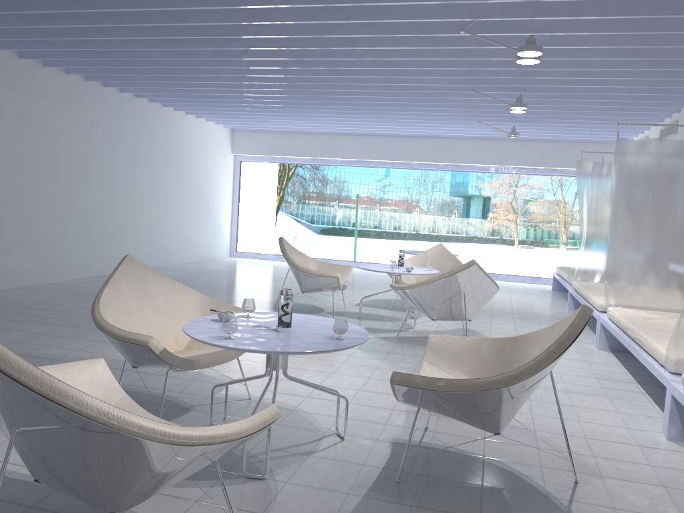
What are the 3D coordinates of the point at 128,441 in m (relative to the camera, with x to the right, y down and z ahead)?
(-0.52, 0.45, 1.45)

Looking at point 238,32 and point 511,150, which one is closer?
point 238,32

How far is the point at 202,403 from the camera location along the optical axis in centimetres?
318

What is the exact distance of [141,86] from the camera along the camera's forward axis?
750cm

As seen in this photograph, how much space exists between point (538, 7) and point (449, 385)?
2.95m

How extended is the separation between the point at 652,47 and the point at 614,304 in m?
2.13

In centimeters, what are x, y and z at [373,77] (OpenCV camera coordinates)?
(34, -193, 641)

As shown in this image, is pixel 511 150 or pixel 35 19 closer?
pixel 35 19

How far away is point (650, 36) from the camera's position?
446 cm

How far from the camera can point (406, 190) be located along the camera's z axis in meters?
12.4

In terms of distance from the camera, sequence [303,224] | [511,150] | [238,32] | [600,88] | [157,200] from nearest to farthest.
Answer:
[238,32] < [600,88] < [157,200] < [511,150] < [303,224]

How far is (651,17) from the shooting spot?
414 cm

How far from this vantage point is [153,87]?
24.5 feet

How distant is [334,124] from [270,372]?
764cm

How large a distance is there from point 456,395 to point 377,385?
154 centimetres

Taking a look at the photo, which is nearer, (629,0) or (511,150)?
(629,0)

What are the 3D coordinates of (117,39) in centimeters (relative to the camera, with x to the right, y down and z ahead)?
(-211, -205, 559)

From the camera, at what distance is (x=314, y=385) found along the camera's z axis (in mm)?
2791

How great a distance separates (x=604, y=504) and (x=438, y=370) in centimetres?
90

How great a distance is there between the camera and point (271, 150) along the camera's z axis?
1121 centimetres

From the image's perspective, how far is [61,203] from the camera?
706 centimetres

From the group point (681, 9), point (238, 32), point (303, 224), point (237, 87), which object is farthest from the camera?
point (303, 224)

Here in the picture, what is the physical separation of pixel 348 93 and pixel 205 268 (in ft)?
12.8
